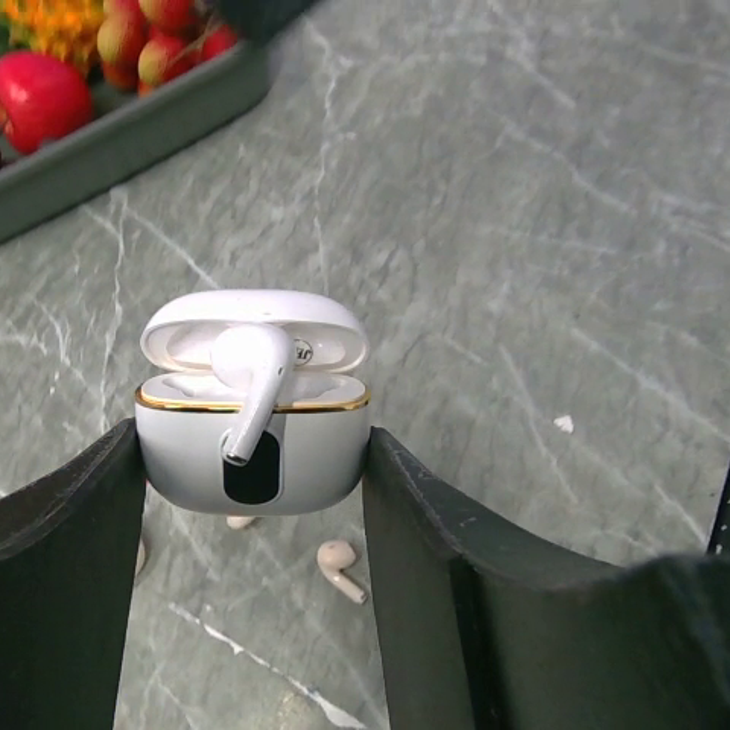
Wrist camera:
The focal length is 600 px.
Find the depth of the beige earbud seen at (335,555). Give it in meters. Roughly 0.284 m from the viewpoint.
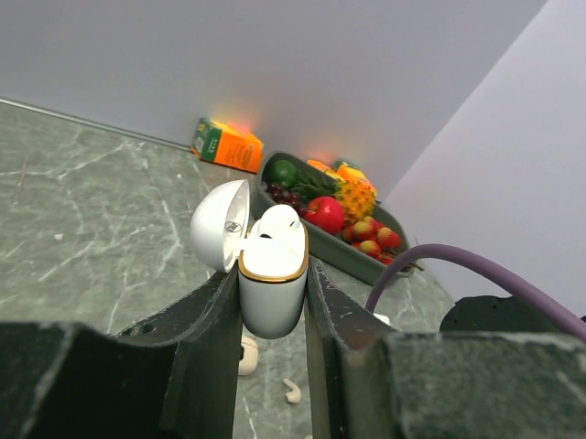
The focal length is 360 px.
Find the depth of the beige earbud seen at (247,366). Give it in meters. Roughly 0.392 m from the viewpoint.
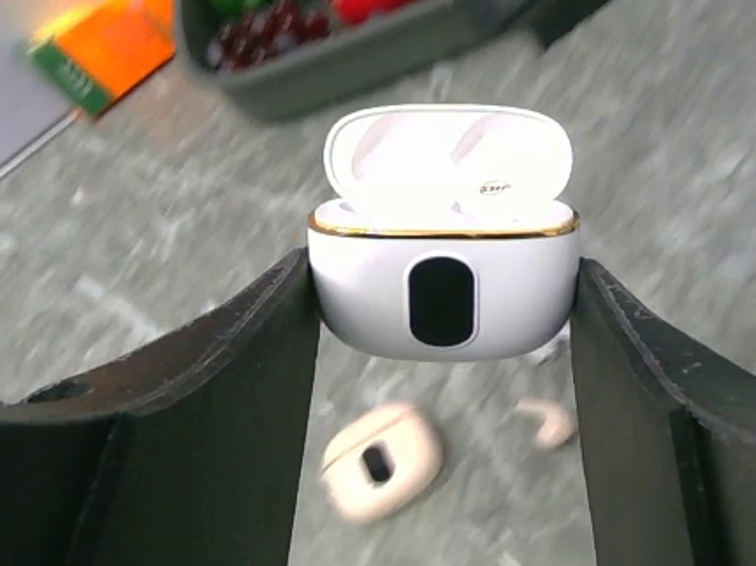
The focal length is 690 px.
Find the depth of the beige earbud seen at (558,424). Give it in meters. Roughly 0.312 m from the viewpoint.
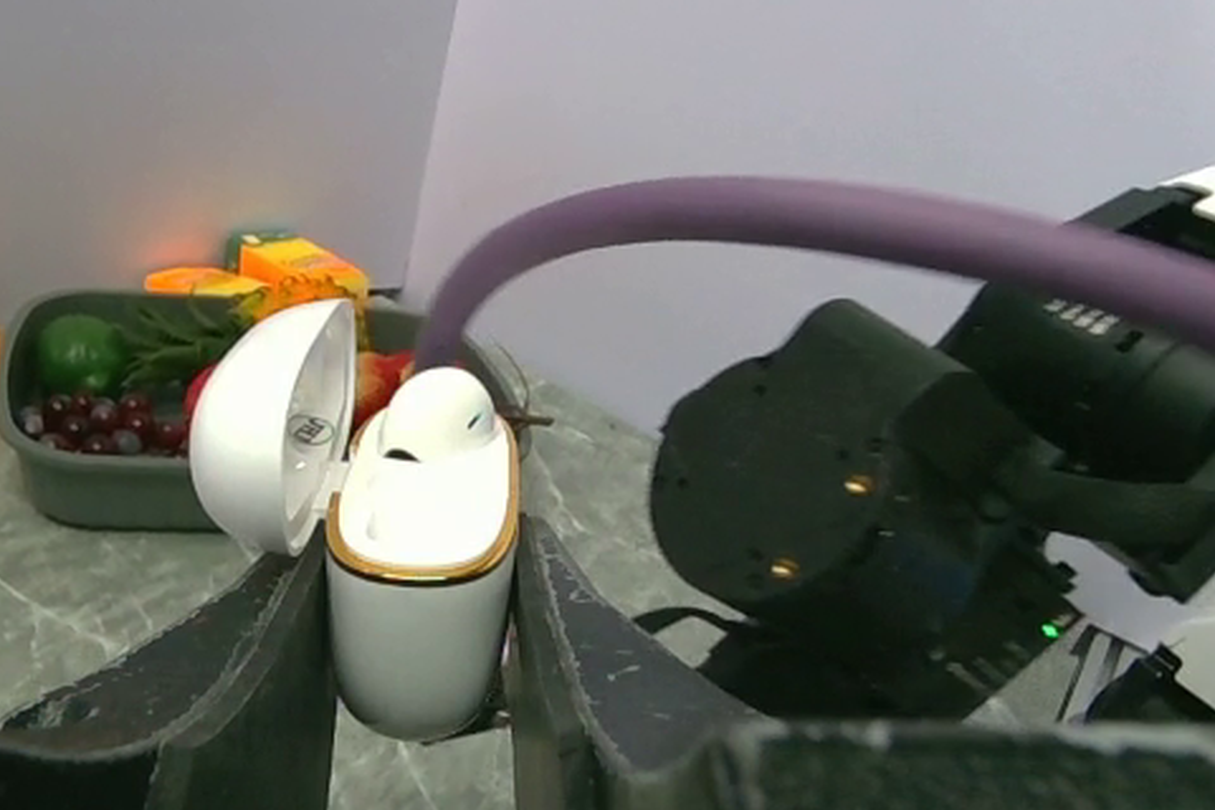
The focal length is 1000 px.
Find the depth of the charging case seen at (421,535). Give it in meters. Roughly 0.114 m from the viewpoint.
